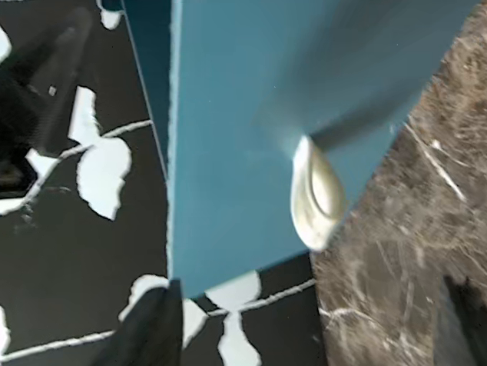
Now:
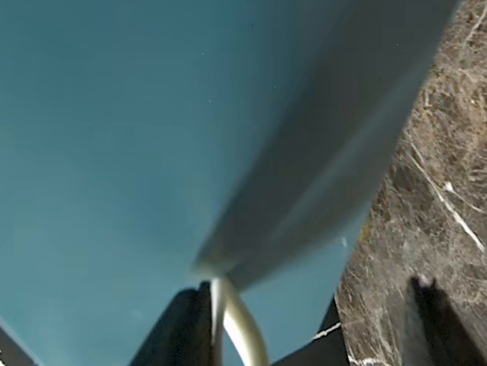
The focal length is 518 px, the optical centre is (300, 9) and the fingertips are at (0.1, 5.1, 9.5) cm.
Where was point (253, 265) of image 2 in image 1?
[330, 134]
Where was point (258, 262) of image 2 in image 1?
[334, 133]
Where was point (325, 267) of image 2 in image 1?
[369, 156]
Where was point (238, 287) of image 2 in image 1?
[322, 148]
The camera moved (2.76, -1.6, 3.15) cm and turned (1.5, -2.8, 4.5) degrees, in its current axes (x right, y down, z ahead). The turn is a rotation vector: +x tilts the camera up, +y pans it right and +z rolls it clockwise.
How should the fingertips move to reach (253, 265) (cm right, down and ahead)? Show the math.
Match in image 1: (330, 134)
Lens distortion: small
With the camera's turn undone = (330, 134) rotated by (-1.5, 2.8, -4.5) degrees = (366, 145)
Shift in y = 145 − 265 = -120 px
Pixels from centre = 145 − 9 = 136 px
Depth = (focal length × move down − pixels from centre × move ahead) ÷ shift = (518 × (-1.6) − 136 × 3.15) ÷ (-120) = (-828.8 − 428.4) ÷ (-120) = -1257.2 ÷ (-120) = 10.5 cm
Right of the camera ≈ -1.0 cm
Down from the camera ≈ 4.8 cm
Offset = (right, down, depth) − fingertips = (-1.0, 4.8, 10.5) − (0.1, 5.1, 9.5) = (-1.1, -0.3, 1.0) cm
Between the fingers? maybe
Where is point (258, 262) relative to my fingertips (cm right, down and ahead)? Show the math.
Match in image 1: (334, 133)
Lens distortion: small
With the camera's turn undone = (334, 133) rotated by (-1.5, 2.8, -4.5) degrees = (370, 144)
Shift in y = 144 − 262 = -118 px
Pixels from centre = 144 − 9 = 135 px
Depth = (focal length × move down − pixels from centre × move ahead) ÷ shift = (518 × (-1.6) − 135 × 3.15) ÷ (-118) = (-828.8 − 425.25) ÷ (-118) = -1254.05 ÷ (-118) = 10.6 cm
Right of the camera ≈ -0.9 cm
Down from the camera ≈ 4.8 cm
Offset = (right, down, depth) − fingertips = (-0.9, 4.8, 10.6) − (0.1, 5.1, 9.5) = (-1.0, -0.3, 1.1) cm
Between the fingers? maybe
